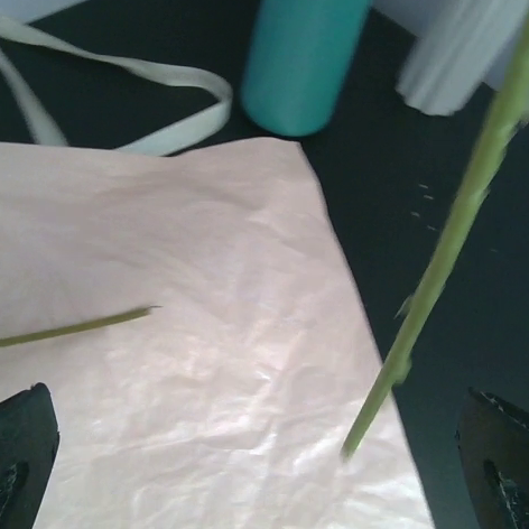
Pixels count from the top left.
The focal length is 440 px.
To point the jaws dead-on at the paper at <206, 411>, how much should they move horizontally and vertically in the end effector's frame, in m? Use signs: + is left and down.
(0.038, 0.163)
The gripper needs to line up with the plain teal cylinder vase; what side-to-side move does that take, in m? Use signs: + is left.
-0.038
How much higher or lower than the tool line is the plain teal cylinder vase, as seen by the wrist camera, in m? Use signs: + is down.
-0.089
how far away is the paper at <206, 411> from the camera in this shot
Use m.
0.318
